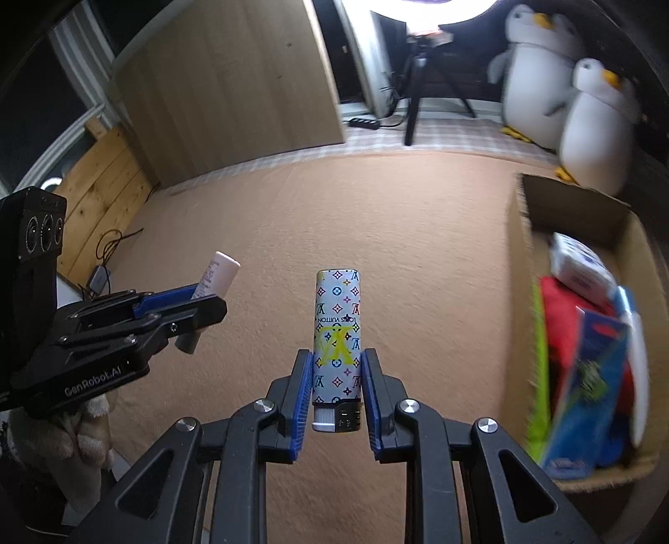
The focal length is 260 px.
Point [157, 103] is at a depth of 382 mm.
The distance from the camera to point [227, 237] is 355 mm.
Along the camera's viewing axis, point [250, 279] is 296 mm out.
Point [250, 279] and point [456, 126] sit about 440 mm from each other.
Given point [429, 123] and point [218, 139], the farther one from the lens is point [218, 139].
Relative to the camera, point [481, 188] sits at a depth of 272 mm.
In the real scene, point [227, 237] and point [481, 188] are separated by 360 mm, point to point.
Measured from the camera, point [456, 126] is 367 mm away.
